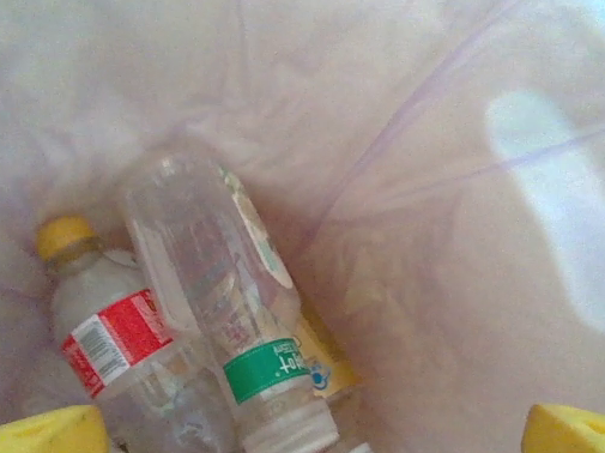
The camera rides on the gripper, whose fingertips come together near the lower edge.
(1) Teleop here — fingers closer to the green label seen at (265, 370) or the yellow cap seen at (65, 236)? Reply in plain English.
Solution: That would be the green label.
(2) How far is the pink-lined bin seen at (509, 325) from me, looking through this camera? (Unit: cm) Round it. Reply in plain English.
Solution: It's about 19 cm away.
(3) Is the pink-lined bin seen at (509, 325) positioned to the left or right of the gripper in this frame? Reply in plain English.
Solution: Should be right.
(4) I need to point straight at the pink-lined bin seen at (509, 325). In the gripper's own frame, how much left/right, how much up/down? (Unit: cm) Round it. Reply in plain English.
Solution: Move the gripper 8 cm right and 4 cm down.
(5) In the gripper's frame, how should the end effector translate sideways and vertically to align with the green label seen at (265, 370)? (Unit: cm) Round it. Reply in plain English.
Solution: The alignment correction needed for the green label seen at (265, 370) in the gripper's own frame is 2 cm left and 6 cm down.
